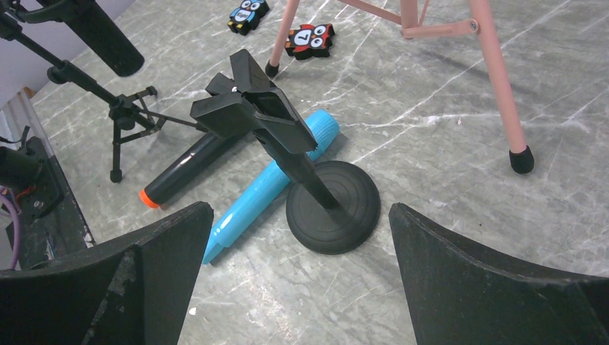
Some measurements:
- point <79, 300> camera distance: 6.7 centimetres
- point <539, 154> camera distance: 31.8 centimetres
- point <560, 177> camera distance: 30.4 centimetres
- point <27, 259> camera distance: 48.7 centimetres
